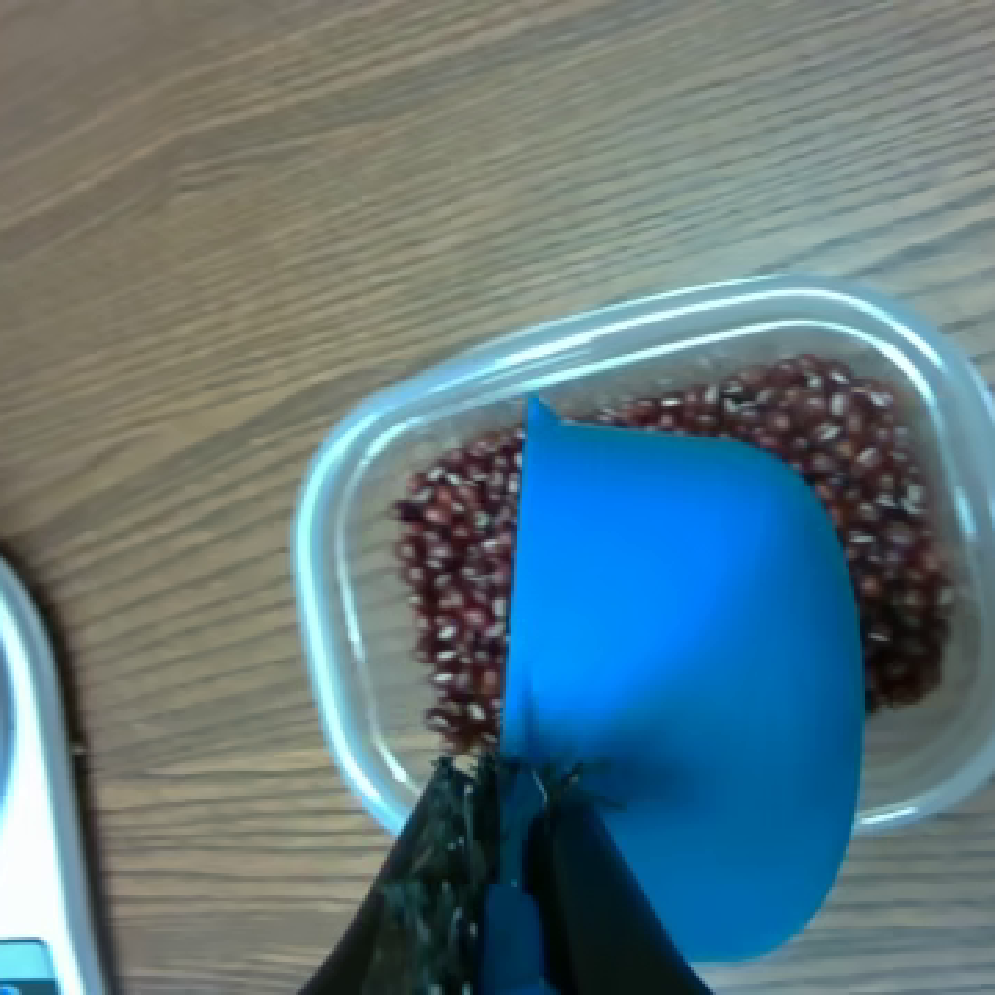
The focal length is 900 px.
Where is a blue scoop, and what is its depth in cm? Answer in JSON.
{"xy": [684, 653], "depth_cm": 10.5}
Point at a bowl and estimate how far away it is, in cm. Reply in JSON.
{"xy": [639, 346], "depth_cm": 19.5}
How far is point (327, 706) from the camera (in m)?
0.215
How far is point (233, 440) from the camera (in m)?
0.312
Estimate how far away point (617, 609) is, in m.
0.107
